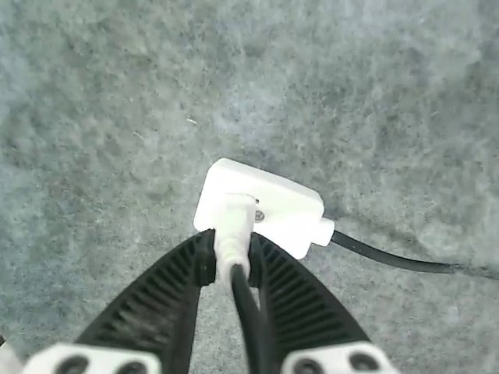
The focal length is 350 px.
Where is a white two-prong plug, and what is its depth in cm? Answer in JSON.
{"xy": [233, 223], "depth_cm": 13.3}
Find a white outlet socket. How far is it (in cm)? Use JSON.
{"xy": [270, 204], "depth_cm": 14.6}
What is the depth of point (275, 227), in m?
0.148
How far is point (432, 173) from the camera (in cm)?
15.2
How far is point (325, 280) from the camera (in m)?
0.172
